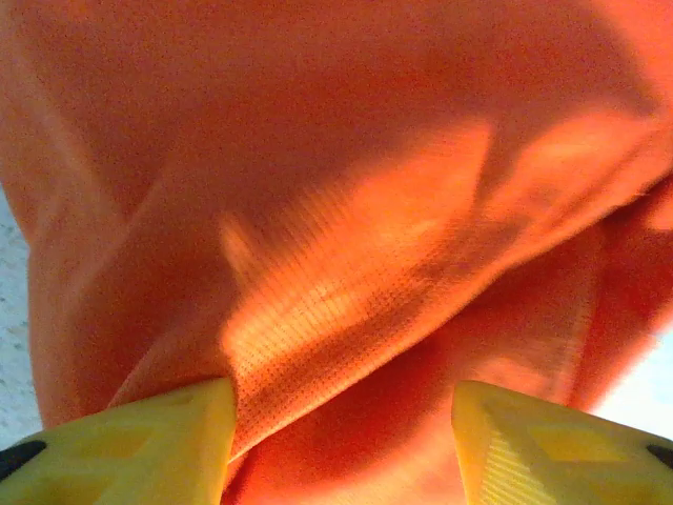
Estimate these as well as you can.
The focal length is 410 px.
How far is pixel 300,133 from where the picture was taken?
I'd estimate 8.9 centimetres.
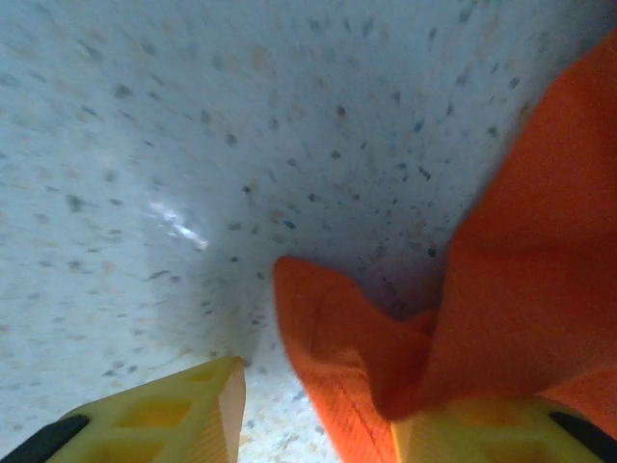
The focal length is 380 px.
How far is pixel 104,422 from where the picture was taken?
I'd estimate 6.2 centimetres.
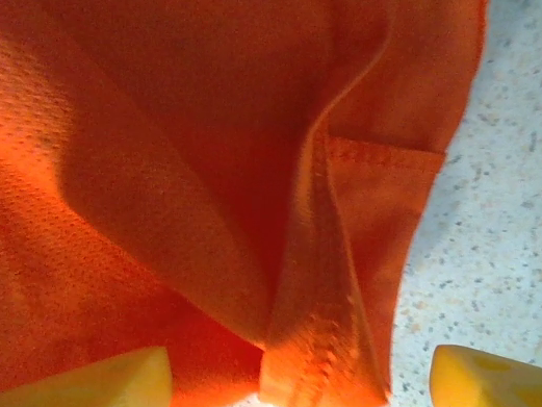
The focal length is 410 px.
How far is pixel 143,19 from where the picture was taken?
I'd estimate 9.9 centimetres.
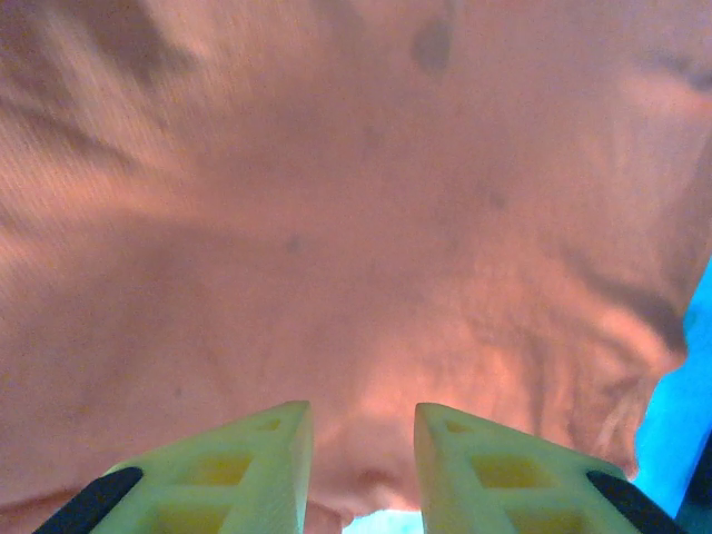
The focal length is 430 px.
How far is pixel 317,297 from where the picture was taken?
I'd estimate 19.2 centimetres.
